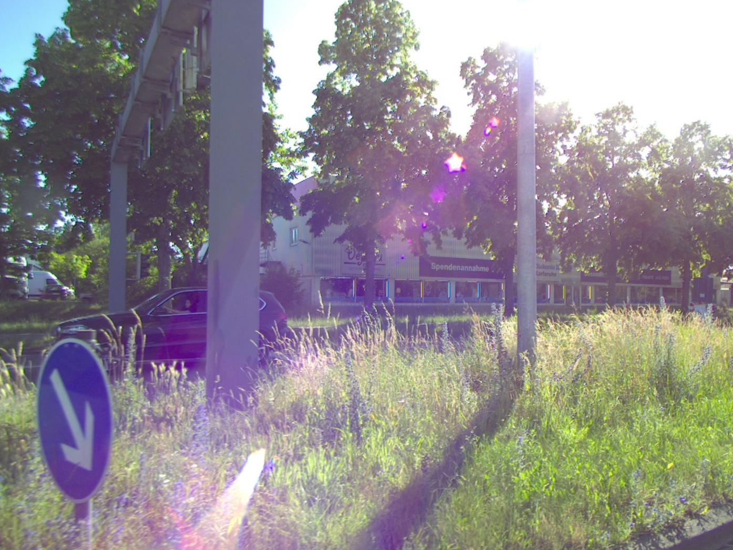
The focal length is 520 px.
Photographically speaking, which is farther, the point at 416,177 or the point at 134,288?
the point at 134,288

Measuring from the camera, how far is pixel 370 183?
2239 centimetres

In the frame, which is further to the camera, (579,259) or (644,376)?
(579,259)

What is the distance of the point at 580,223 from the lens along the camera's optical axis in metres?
35.9

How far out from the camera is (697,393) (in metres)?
5.62

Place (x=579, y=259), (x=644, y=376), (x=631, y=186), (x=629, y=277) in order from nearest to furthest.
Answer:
(x=644, y=376)
(x=631, y=186)
(x=579, y=259)
(x=629, y=277)

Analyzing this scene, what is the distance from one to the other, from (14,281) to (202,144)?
24.5 metres

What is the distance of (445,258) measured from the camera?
131 ft

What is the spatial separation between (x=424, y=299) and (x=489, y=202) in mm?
12390

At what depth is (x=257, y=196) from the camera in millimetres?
5397

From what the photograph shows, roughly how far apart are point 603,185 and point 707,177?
11.4m

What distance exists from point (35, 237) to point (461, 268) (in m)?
28.2

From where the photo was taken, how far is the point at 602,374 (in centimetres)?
597

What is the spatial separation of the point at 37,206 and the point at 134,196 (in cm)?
391

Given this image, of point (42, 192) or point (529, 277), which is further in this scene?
point (42, 192)

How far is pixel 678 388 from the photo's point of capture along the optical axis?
5.58 metres

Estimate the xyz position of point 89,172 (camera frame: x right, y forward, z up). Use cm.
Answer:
(-1030, 1952, 367)

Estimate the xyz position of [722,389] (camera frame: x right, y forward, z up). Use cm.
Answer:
(392, 556, -121)

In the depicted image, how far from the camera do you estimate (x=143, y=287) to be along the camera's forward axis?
2844 cm

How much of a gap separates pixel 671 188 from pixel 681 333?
113 ft

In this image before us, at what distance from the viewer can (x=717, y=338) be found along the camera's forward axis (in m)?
7.28

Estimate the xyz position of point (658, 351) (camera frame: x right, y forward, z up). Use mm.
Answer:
(3431, 5961, -866)

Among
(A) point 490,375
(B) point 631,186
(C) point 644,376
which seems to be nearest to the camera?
(A) point 490,375
